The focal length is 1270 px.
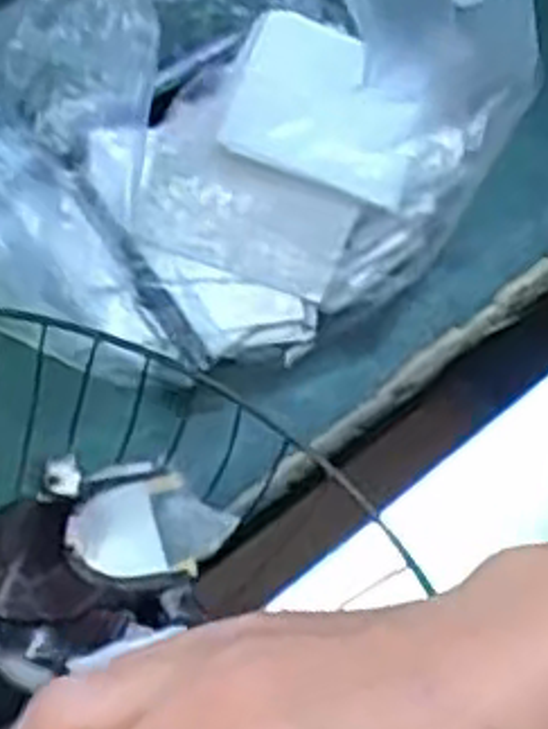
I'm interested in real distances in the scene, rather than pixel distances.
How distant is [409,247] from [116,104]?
0.465ft

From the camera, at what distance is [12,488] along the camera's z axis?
0.454m

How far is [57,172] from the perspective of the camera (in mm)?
502

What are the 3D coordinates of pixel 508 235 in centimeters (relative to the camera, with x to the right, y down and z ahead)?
(11.0, -6.0, 59.8)

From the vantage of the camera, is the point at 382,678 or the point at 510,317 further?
the point at 510,317

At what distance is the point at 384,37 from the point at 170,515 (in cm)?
21.0

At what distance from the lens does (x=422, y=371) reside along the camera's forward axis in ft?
1.793

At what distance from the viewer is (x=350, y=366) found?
1.741 feet

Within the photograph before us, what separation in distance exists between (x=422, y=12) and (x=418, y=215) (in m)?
0.097

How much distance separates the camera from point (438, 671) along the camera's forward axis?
28.0 cm

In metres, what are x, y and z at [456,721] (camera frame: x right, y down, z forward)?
(0.040, 0.077, 0.271)

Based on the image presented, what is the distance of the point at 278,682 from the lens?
273mm

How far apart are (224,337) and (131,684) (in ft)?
0.776

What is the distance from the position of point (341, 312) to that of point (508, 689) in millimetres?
265

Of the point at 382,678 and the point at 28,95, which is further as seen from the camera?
the point at 28,95

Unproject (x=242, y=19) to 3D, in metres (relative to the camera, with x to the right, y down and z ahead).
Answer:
(-0.015, -0.167, 0.619)

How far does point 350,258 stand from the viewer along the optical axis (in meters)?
0.533

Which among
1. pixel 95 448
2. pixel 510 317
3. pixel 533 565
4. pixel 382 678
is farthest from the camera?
pixel 510 317

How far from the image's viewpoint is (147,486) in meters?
0.434

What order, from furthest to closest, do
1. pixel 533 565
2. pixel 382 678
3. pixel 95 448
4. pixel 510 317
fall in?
1. pixel 510 317
2. pixel 95 448
3. pixel 533 565
4. pixel 382 678

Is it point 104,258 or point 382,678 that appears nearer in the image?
point 382,678

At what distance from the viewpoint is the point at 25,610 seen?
404 millimetres

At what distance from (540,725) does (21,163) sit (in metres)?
0.311
